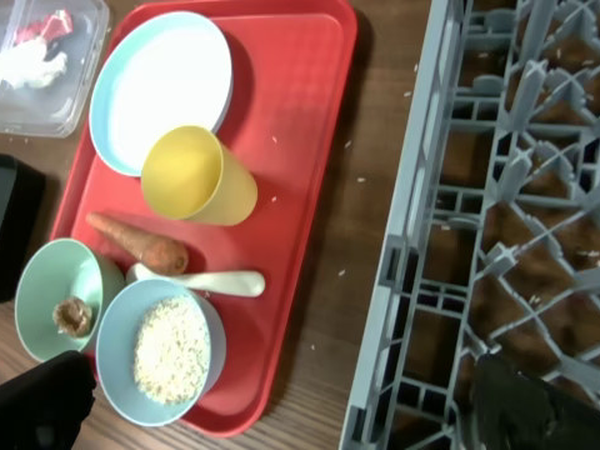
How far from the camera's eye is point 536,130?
0.960ft

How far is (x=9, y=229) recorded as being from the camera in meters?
0.450

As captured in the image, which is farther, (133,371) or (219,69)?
(219,69)

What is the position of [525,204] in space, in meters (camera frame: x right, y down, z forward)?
(0.159, -0.015, 0.293)

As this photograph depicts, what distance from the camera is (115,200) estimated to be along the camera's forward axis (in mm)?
435

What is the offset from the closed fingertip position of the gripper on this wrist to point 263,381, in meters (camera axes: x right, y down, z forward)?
(-0.026, 0.096, 0.242)

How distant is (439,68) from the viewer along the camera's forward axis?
0.822 ft

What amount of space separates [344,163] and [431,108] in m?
0.106

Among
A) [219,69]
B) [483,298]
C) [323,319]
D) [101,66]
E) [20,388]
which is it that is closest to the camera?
[20,388]

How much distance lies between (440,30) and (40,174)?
46.9 cm

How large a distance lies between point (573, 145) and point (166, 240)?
32.4 cm

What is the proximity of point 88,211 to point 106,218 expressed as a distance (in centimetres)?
4.9

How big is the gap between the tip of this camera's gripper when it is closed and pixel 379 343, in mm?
138

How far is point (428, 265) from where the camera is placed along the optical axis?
12.32 inches

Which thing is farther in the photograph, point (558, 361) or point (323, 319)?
point (323, 319)

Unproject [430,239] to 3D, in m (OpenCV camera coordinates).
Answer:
(0.100, 0.011, 0.317)

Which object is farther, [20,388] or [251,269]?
[251,269]

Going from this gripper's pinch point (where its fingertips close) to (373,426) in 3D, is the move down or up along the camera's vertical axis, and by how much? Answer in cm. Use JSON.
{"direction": "down", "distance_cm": 9.3}

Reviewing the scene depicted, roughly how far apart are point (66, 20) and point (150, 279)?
1.252 ft

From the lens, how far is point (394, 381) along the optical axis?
0.290 metres

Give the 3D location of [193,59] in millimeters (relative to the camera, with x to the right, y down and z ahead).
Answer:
(-114, -177, 426)

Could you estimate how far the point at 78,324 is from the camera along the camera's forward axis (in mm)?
391

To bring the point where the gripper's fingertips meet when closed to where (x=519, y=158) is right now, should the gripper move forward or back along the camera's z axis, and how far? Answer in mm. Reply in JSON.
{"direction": "forward", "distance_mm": 125}

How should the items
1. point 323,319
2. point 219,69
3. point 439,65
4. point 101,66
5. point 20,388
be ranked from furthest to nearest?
1. point 101,66
2. point 219,69
3. point 323,319
4. point 439,65
5. point 20,388

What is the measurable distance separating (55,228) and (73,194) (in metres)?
0.043

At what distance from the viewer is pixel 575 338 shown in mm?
272

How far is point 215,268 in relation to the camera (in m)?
0.376
